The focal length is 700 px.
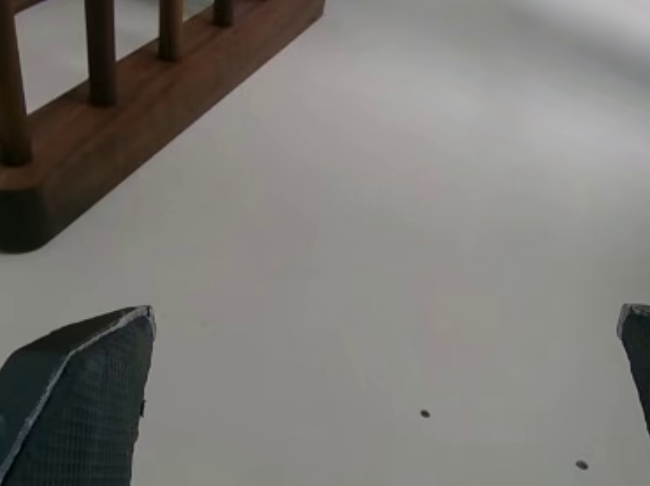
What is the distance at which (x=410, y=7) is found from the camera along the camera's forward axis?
0.34 m

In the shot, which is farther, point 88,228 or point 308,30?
point 308,30

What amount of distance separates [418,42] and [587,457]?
213 millimetres

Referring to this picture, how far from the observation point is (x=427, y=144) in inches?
9.77

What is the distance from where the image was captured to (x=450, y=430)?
0.15 metres

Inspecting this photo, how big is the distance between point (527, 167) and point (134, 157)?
0.14 meters

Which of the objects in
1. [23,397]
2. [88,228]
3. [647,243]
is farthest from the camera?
[647,243]

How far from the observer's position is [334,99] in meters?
0.26

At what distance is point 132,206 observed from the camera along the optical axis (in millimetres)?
194

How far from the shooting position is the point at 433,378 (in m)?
0.17

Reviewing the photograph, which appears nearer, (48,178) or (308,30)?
(48,178)

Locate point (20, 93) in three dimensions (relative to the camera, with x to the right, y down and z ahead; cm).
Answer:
(-7.1, -3.5, 16.1)

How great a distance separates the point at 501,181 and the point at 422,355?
9.2 cm

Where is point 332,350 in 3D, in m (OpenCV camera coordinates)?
(0.002, 0.026, 0.166)

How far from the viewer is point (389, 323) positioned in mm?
176

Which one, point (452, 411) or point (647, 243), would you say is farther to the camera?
point (647, 243)

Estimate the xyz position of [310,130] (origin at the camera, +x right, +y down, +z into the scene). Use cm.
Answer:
(-0.5, -3.9, 24.1)

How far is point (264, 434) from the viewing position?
5.66 inches

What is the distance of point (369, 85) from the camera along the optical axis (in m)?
0.28

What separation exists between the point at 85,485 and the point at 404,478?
0.271 ft

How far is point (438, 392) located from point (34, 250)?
4.16 inches

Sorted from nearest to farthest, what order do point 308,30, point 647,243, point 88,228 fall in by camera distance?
1. point 88,228
2. point 647,243
3. point 308,30

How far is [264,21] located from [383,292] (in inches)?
5.24
